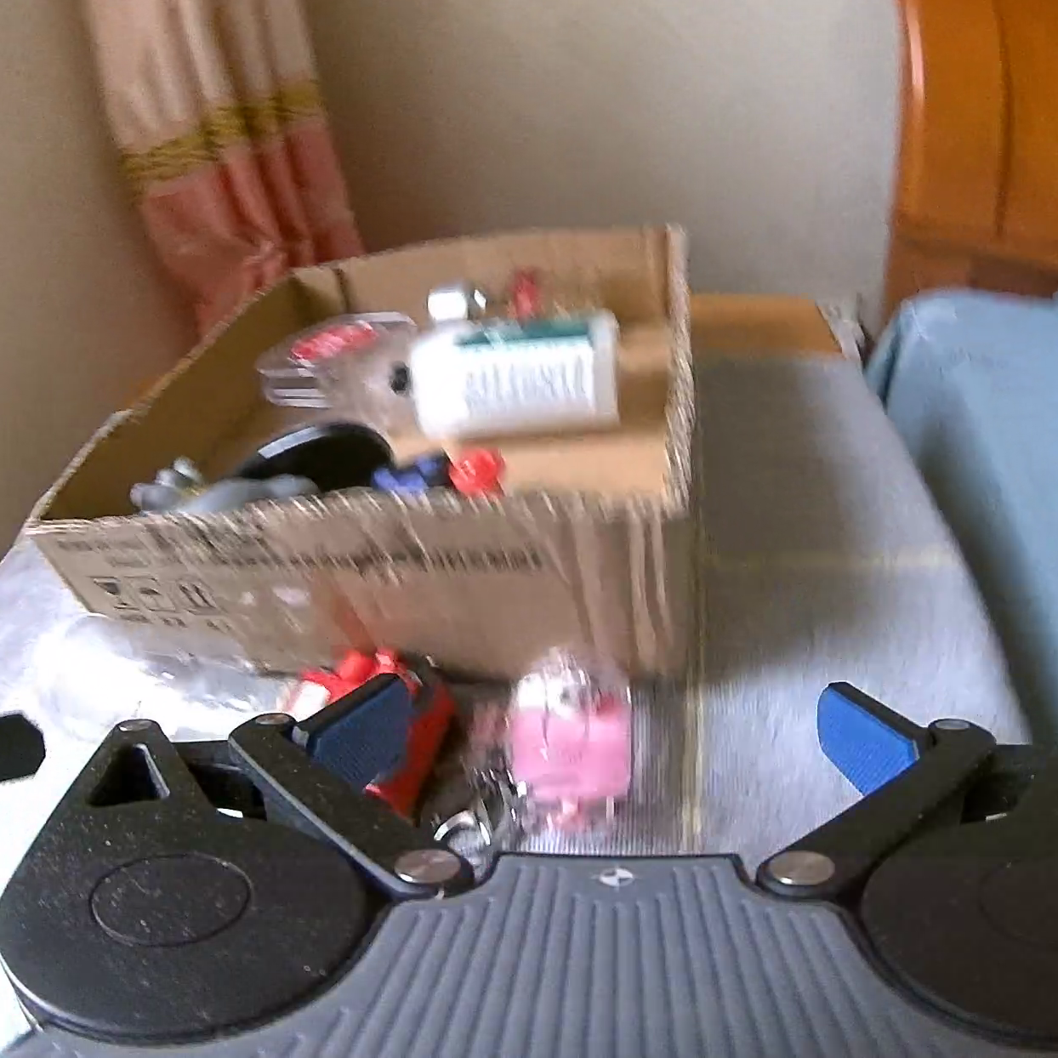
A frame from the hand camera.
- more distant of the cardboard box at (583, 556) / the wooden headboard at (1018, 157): the wooden headboard
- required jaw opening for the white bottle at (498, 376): 4.5 centimeters
